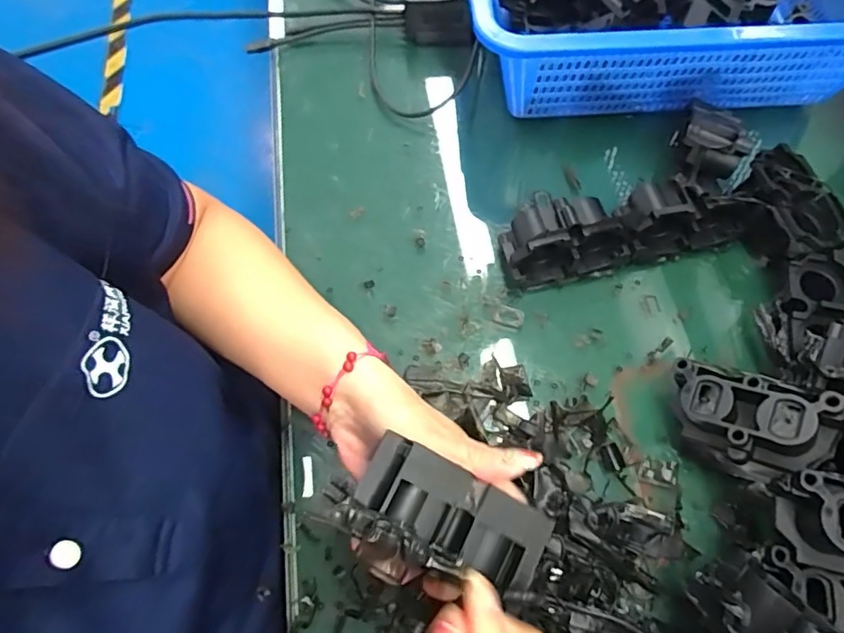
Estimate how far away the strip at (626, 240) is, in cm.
44.2
